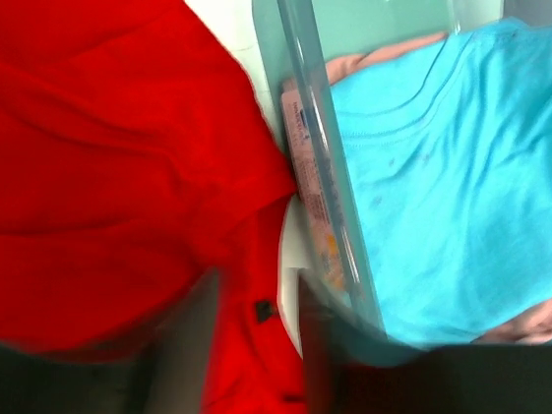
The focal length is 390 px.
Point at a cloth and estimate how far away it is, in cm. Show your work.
Location: (462, 130)
Edges: (453, 36), (513, 318)
Span in pixels = sqrt((513 - 453)**2 + (318 - 36)**2) = 288 px
True span ~ 22.0 cm
Distance from the camera = focal length * true span / span in pixels = 390 * 22.0 / 288 = 29.8 cm
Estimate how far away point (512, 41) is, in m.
0.29
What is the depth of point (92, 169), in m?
0.21
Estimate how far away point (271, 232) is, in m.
0.26
